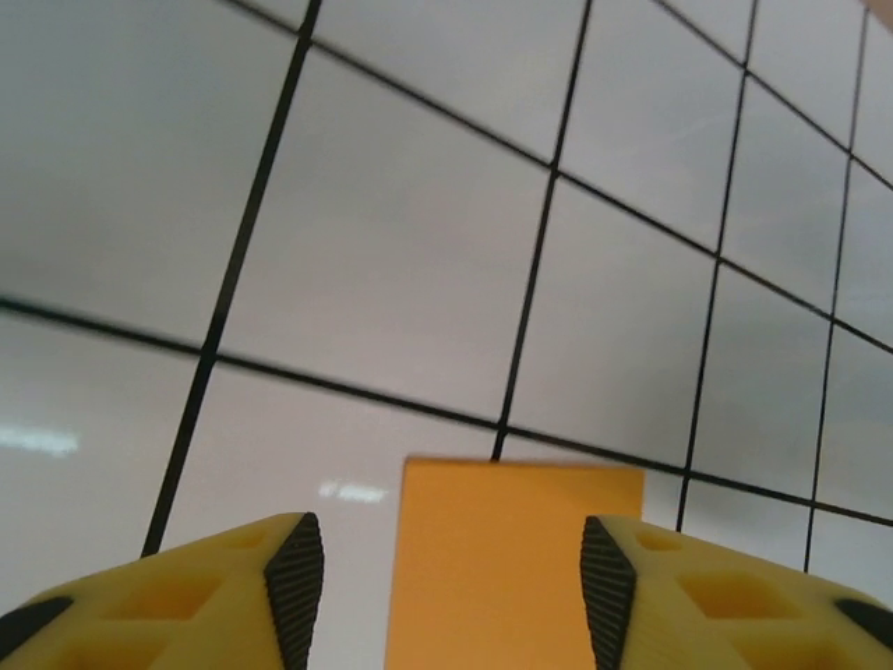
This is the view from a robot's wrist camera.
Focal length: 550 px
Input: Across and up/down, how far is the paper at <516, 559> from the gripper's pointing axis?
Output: It's 2.4 centimeters right and 8.5 centimeters down.
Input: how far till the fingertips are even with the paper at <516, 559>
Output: 7.2 centimeters from the fingertips.
